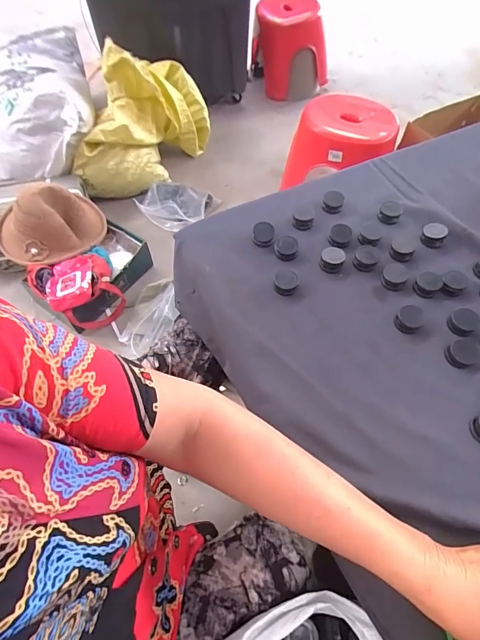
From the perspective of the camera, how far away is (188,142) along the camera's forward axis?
4.387 ft

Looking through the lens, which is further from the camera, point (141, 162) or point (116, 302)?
point (141, 162)

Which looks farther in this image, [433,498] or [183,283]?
[183,283]

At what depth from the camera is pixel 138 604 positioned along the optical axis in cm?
30.6

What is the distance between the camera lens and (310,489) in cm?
29.8

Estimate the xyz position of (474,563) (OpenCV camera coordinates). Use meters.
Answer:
(0.173, 0.180, 0.274)

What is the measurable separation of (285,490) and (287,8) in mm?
1937

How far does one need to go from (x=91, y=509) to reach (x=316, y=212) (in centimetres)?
49.3

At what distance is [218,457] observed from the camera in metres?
0.305

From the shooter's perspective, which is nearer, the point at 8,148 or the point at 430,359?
the point at 430,359

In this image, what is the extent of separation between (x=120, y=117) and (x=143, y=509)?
1259 millimetres

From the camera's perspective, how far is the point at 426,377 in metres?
0.447

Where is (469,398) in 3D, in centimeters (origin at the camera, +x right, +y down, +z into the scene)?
(26.7, 9.2, 43.4)

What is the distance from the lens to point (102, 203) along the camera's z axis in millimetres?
1235

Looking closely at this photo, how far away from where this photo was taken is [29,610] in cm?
19.0

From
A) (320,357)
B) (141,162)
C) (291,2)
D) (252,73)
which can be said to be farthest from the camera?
(252,73)

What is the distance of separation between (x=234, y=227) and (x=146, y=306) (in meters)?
0.560

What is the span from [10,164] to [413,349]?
123.0 centimetres

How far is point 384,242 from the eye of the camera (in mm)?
548

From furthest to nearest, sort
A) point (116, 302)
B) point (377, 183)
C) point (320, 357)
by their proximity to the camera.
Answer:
1. point (116, 302)
2. point (377, 183)
3. point (320, 357)

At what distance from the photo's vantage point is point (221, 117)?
5.297ft

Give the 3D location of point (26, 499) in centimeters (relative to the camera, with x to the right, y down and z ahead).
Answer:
(-12.0, 10.1, 20.9)

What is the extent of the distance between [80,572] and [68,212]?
1.011 meters
